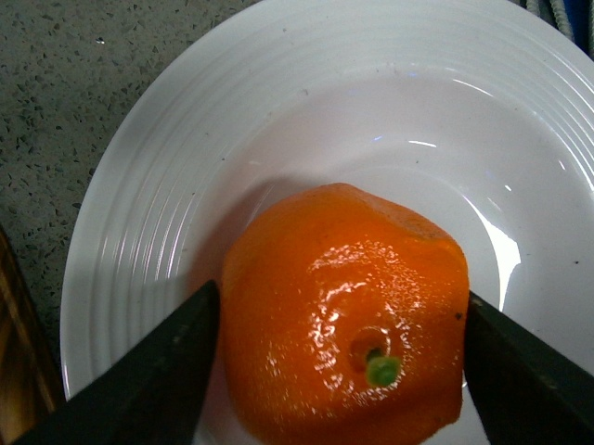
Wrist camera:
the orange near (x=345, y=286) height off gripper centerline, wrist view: Up by 1.5 cm.
